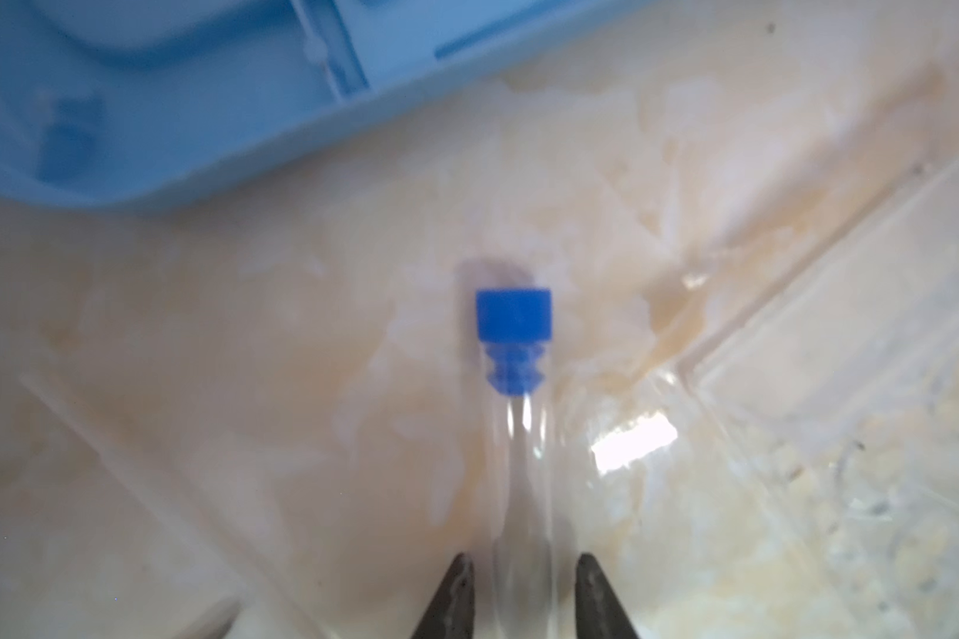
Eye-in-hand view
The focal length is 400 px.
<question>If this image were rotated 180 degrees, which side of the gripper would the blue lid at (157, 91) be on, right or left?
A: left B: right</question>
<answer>B</answer>
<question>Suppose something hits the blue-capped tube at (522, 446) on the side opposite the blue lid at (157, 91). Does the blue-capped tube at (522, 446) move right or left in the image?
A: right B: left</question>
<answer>B</answer>
